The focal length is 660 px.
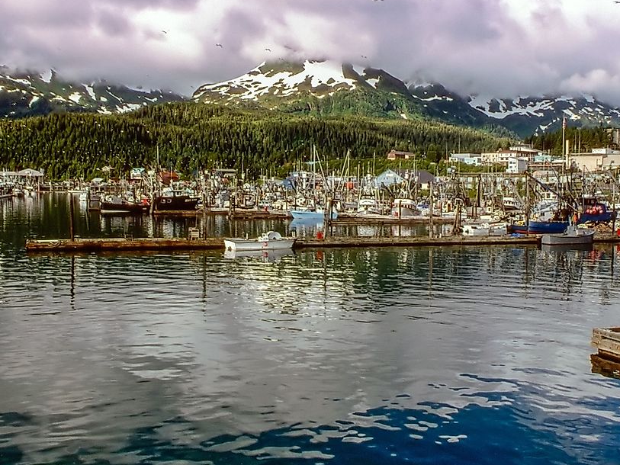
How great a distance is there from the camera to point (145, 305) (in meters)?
43.1

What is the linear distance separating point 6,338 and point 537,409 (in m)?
25.5

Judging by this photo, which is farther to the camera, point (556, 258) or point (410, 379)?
point (556, 258)

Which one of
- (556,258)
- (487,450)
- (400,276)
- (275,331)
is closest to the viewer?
(487,450)

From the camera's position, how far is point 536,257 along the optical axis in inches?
2833

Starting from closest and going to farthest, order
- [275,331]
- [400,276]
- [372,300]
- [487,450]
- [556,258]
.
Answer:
1. [487,450]
2. [275,331]
3. [372,300]
4. [400,276]
5. [556,258]

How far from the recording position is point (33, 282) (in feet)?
170

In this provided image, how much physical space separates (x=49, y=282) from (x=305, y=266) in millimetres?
22947

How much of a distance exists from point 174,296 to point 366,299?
13459 mm

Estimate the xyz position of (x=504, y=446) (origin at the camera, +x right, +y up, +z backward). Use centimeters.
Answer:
(617, -677, -2080)

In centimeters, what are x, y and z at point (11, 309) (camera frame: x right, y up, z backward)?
(-1842, -473, -4140)

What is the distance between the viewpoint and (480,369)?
95.3 feet

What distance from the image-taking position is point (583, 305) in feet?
147

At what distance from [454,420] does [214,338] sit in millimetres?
15179

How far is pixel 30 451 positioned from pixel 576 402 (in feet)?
62.8

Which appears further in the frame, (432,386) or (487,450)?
(432,386)

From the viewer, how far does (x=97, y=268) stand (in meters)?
59.4

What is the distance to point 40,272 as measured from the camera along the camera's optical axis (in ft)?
187

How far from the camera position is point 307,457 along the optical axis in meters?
20.0

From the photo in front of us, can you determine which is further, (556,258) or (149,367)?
(556,258)

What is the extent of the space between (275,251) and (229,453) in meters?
53.5

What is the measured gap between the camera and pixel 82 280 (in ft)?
174

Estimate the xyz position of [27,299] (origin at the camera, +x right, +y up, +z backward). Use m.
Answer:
(-18.85, -4.46, -44.82)
